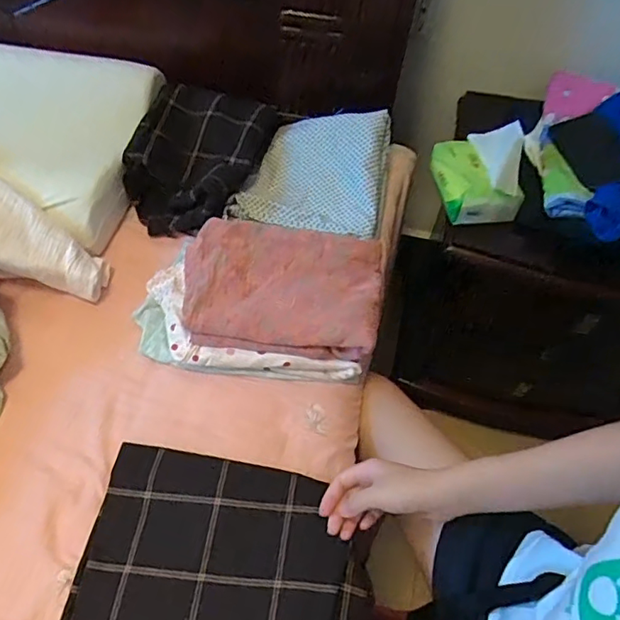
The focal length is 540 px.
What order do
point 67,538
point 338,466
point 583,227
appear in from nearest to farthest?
point 67,538
point 338,466
point 583,227

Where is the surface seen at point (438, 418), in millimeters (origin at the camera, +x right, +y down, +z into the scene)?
(274, 236, 1201)

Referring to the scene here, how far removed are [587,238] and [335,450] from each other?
470mm

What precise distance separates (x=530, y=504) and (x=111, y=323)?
559mm

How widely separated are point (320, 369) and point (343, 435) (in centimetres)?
8.7

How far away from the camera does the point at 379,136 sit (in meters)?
0.856

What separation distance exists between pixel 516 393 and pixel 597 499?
0.669m

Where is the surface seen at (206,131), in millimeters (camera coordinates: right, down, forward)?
(-171, -292, 885)

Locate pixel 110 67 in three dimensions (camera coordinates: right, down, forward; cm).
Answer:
(-32.1, -38.9, 85.2)

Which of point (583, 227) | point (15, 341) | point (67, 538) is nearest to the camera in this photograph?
point (67, 538)

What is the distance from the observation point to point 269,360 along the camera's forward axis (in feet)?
2.194

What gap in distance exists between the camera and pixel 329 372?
68.9 cm

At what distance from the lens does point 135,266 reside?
809 mm

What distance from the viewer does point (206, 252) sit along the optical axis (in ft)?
2.271

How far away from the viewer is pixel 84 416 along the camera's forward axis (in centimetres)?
65.1

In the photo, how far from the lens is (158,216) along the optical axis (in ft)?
2.755

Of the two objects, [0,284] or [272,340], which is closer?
[272,340]

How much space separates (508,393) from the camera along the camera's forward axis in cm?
111.6

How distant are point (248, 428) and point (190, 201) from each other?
1.123 ft

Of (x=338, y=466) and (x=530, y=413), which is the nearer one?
(x=338, y=466)

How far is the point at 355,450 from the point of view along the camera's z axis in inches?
27.06

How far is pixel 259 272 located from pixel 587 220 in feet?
1.552

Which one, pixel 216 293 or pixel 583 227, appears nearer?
pixel 216 293
